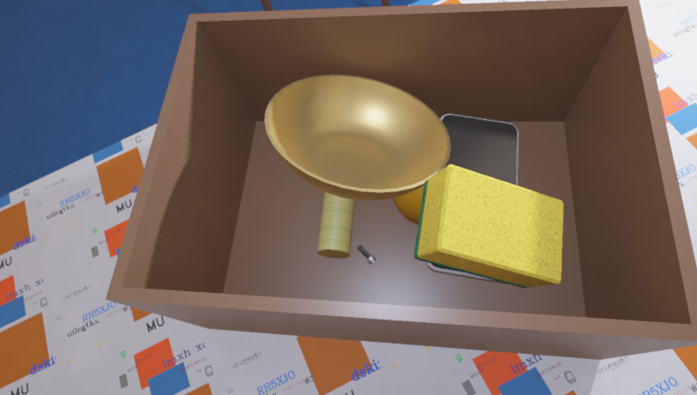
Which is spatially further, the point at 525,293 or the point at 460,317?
the point at 525,293

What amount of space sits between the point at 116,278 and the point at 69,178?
32.3cm

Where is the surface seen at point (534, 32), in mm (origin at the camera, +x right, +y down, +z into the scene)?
(160, -141, 382)

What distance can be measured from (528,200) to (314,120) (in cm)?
21.3

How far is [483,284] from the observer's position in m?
0.443

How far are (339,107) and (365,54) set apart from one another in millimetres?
57

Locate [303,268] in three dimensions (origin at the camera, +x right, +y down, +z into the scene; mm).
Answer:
(-48, 75, 476)

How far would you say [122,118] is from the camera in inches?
63.86

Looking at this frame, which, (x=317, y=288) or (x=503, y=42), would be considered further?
(x=317, y=288)

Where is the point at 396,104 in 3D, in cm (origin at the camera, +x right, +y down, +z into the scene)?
(4.8, -9.3, 44.6)

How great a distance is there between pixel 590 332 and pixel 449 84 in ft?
0.913

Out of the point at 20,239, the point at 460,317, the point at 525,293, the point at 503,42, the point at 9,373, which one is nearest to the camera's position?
the point at 460,317

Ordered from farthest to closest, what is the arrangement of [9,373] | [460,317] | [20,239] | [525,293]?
[20,239] > [9,373] > [525,293] > [460,317]

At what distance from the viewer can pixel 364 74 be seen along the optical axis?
0.454 m

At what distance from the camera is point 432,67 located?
1.427 feet

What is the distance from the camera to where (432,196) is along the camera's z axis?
32.7 cm

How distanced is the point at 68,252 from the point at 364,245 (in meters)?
0.349

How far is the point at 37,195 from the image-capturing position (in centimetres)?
56.5

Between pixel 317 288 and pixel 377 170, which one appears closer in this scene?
pixel 377 170

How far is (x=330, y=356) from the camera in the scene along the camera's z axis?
1.444 feet

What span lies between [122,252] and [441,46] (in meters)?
0.317

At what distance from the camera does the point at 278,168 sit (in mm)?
528

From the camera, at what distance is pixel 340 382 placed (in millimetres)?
430
